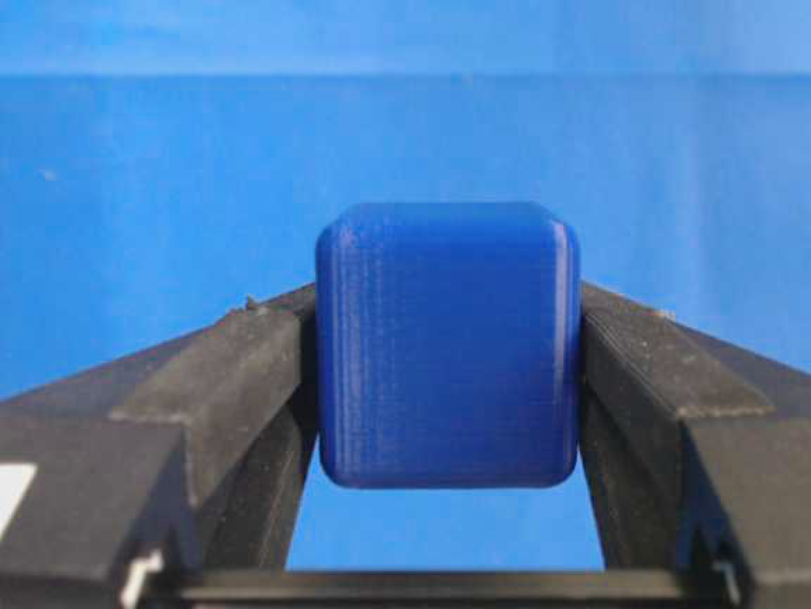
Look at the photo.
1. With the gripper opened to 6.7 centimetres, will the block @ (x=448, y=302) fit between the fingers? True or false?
True.
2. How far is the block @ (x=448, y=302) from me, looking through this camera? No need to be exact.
13 centimetres.
